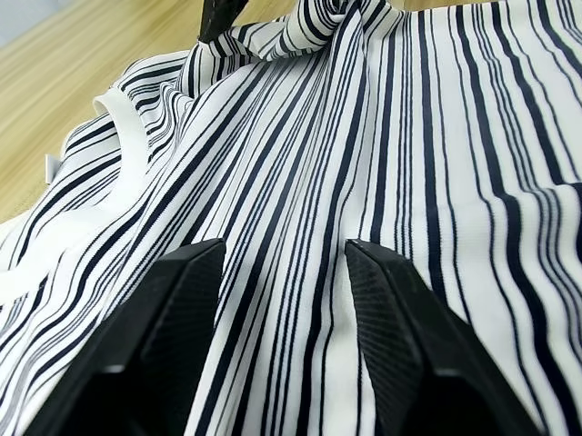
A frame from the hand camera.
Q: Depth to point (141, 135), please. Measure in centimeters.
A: 18.7 centimeters
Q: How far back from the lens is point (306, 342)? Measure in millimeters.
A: 92 millimeters
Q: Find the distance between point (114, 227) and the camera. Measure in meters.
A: 0.142 meters
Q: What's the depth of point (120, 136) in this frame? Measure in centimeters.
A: 18.6 centimeters
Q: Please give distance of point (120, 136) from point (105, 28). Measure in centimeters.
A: 37.8 centimeters
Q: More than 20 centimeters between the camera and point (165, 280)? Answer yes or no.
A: no
